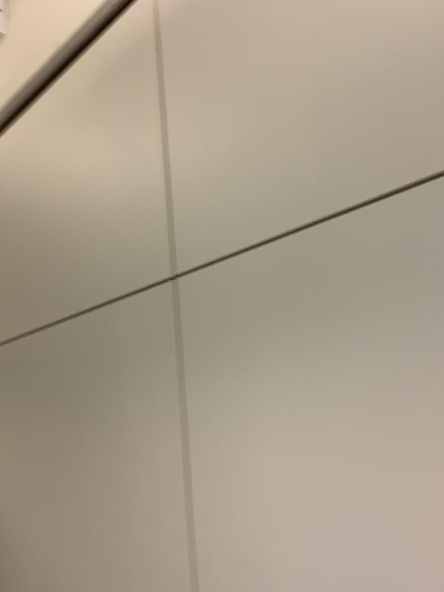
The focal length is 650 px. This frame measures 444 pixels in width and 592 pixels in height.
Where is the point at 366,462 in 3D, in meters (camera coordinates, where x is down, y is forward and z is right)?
(0.29, 1.15, 0.25)

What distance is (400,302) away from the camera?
1109mm

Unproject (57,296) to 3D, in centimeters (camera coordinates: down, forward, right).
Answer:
(0, 218, -55)

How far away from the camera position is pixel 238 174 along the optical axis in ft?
4.90

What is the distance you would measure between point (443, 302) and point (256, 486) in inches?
22.9

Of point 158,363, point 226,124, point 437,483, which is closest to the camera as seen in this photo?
point 437,483

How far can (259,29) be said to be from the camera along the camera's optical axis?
4.81 ft

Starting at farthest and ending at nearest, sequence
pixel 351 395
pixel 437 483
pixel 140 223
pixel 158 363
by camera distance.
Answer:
pixel 140 223, pixel 158 363, pixel 351 395, pixel 437 483

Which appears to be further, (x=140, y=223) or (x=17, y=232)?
(x=17, y=232)

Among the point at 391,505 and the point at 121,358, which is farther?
the point at 121,358

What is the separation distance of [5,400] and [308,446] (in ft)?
5.03

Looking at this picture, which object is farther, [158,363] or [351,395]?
[158,363]

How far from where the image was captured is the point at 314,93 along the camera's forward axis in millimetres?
1320

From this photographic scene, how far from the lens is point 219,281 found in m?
1.52

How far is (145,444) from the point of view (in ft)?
5.60

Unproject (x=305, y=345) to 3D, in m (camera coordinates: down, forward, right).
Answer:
(0.10, 1.28, 0.16)

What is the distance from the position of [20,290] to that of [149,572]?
118cm

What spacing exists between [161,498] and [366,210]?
2.95 ft

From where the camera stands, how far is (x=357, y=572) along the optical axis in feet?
3.77

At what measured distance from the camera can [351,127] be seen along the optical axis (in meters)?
1.24

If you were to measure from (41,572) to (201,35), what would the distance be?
66.3 inches

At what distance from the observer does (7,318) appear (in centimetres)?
249

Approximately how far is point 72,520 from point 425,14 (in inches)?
65.1
